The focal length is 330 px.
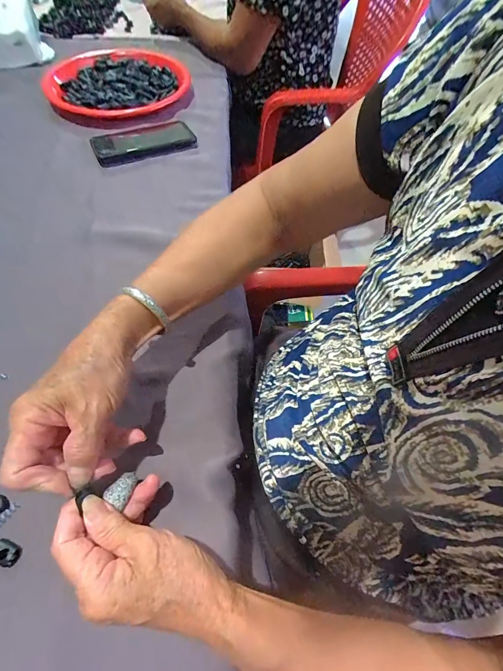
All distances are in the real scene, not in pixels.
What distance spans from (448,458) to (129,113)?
2.178 feet

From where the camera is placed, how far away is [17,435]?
0.682 ft

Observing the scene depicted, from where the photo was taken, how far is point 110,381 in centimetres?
23.5

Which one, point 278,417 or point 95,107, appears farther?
point 95,107

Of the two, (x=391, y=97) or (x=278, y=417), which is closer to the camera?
(x=391, y=97)

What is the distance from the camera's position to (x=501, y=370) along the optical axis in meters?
0.157

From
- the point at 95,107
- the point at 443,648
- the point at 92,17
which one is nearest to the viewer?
the point at 443,648

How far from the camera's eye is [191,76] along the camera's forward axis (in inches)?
26.07

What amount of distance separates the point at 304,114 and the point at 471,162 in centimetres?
77.7

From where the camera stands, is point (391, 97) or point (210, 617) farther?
point (391, 97)

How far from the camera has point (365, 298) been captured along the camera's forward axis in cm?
26.6

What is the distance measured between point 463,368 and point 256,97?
33.53 inches

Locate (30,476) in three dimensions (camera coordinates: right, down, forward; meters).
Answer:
(-0.146, 0.094, 0.209)

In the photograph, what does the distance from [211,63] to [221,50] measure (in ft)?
0.100

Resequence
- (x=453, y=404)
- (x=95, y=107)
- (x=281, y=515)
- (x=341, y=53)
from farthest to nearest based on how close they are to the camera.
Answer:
(x=341, y=53)
(x=95, y=107)
(x=281, y=515)
(x=453, y=404)

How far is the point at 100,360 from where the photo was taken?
234 millimetres

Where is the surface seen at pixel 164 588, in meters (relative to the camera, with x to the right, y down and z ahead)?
(-0.053, 0.156, 0.190)

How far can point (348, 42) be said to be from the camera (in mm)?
974

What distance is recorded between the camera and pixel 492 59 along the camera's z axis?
18.4 centimetres

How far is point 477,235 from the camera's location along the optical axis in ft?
0.590

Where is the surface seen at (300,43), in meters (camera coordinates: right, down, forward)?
(0.102, -0.597, 0.728)

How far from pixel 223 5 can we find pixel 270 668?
1.432 m

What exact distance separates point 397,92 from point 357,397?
210 millimetres
